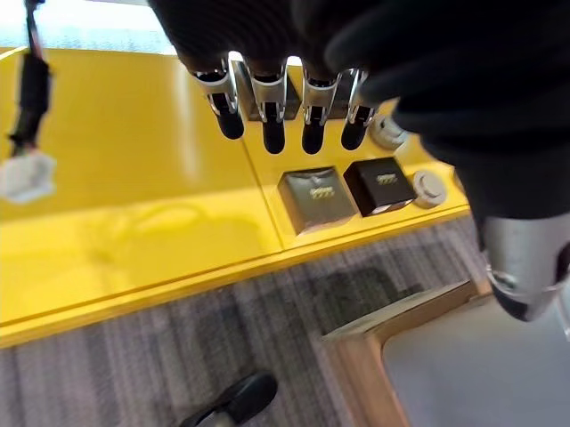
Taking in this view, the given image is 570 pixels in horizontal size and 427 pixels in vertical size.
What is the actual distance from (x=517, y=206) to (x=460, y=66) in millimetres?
41

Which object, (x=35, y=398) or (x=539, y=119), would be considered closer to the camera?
(x=539, y=119)

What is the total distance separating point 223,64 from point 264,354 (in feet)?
1.948

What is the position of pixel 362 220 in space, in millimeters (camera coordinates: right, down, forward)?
(133, -19, 520)

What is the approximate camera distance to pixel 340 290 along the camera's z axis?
27.63 inches

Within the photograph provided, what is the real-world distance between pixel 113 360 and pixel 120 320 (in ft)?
0.238

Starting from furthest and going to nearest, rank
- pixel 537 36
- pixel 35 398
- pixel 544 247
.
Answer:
pixel 35 398, pixel 544 247, pixel 537 36

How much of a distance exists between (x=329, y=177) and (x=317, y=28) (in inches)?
16.55

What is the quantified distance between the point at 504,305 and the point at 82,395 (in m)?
0.661

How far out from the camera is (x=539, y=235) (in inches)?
3.00

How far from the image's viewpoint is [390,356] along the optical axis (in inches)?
18.16

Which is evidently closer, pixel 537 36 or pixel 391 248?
pixel 537 36

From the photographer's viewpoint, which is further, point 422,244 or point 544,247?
point 422,244

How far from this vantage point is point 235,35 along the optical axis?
0.075 meters

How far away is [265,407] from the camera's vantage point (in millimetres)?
551

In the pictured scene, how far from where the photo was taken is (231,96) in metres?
0.142

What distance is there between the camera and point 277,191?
18.64 inches

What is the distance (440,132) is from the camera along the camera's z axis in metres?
0.076

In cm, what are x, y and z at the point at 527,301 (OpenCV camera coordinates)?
(8.3, 2.5, 9.7)

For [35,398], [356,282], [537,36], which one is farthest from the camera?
[356,282]

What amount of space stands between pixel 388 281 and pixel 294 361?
331 millimetres

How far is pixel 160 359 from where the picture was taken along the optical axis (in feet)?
1.781

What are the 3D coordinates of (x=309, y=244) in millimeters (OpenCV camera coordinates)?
(31, 24, 468)
